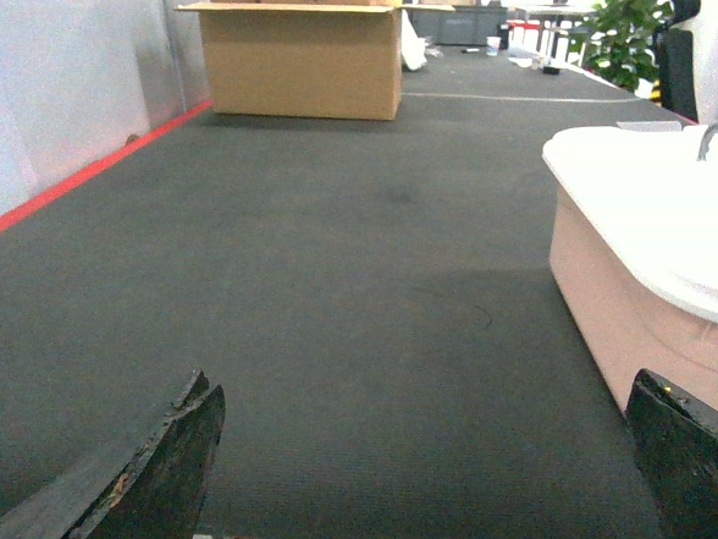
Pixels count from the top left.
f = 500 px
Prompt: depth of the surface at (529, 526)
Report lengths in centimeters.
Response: 31.3 cm

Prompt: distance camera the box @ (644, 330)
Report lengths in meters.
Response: 0.316 m

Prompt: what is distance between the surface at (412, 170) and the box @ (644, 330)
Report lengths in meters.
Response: 0.618 m

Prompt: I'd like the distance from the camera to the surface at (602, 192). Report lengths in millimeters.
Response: 362 mm

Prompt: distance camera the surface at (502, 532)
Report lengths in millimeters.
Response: 313 mm

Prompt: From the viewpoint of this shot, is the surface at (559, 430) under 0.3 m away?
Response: No

